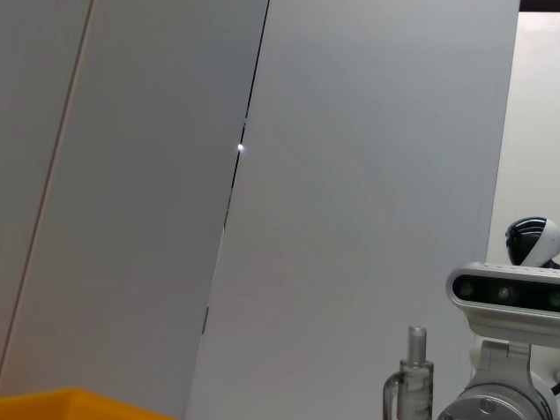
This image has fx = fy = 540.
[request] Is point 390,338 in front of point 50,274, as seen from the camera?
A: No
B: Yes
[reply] A: No
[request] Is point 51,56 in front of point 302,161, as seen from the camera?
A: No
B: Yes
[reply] B: Yes
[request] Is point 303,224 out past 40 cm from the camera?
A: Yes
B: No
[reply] A: Yes
